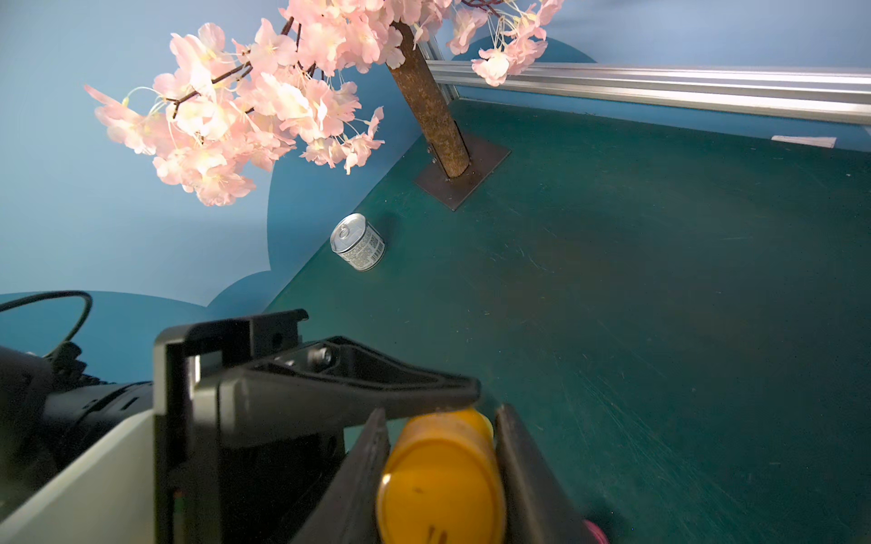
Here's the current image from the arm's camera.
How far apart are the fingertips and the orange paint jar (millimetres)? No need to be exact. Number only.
25
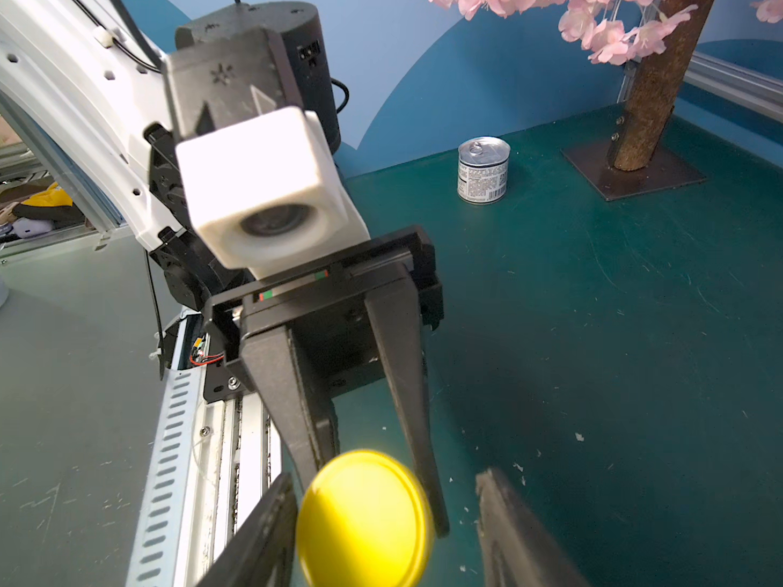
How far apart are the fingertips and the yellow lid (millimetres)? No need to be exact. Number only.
11
